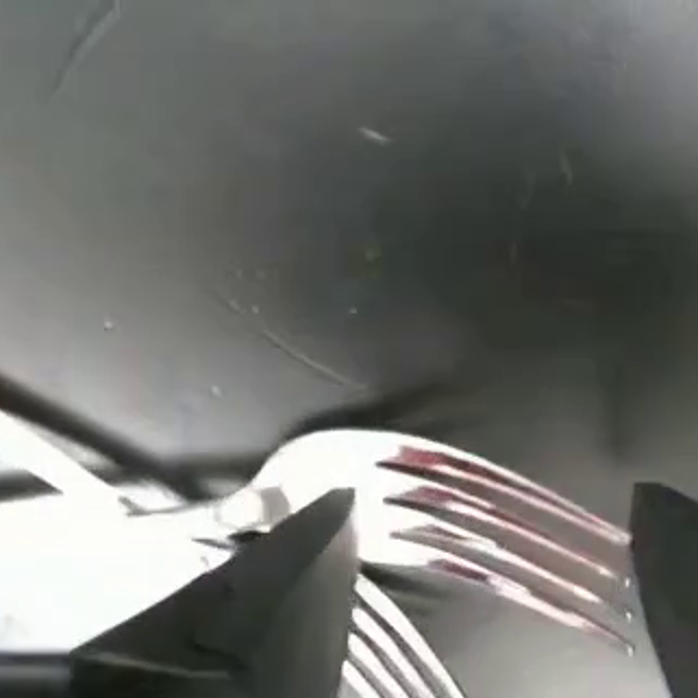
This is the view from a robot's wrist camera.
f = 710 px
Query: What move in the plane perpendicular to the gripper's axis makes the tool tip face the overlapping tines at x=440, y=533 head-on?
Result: Left by 0.8 cm / down by 1.4 cm
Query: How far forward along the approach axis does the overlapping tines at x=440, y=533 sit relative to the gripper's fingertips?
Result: 1.7 cm
